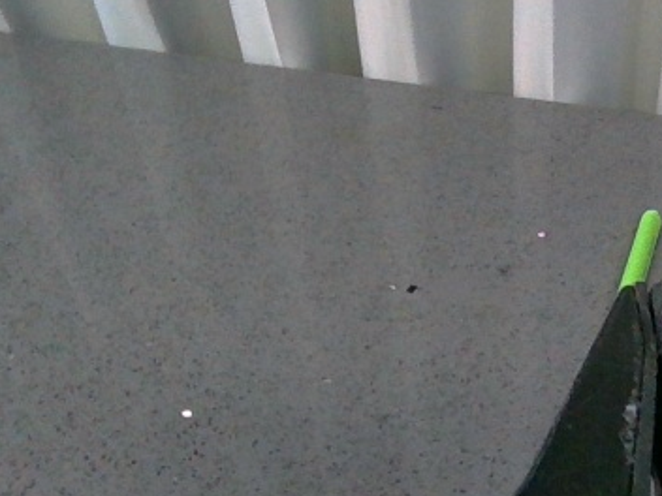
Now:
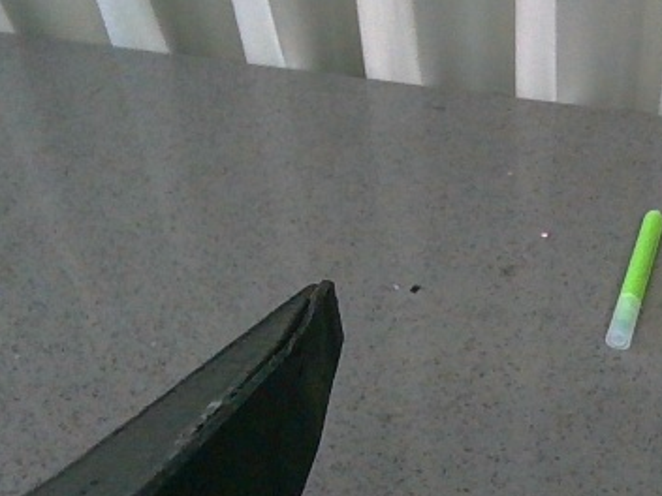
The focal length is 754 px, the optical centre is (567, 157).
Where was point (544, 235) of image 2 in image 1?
[541, 235]
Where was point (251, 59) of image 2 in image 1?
[247, 58]
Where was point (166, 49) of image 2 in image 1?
[163, 49]
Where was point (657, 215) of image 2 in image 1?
[654, 214]
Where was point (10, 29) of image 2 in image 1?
[5, 28]
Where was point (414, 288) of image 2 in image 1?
[411, 288]
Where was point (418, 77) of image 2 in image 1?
[415, 77]
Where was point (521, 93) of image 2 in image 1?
[519, 92]
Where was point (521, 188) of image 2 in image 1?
[519, 188]
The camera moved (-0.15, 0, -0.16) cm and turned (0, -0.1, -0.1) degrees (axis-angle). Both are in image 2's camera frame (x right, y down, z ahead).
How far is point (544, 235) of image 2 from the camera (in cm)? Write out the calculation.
Same point in image 1: (541, 235)
Lens distortion: small
With the camera's turn undone = (541, 235) rotated by (0, 0.1, 0.1) degrees = (542, 235)
Shift in x = 542 - 544 = -2 px, too small to triangulate
Depth: about 55.6 cm
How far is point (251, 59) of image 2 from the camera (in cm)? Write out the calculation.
Same point in image 1: (247, 58)
Lens distortion: small
With the camera's turn undone = (247, 58) rotated by (0, 0.1, 0.1) degrees = (249, 58)
Shift in x = 249 - 251 = -2 px, too small to triangulate
Depth: about 79.1 cm
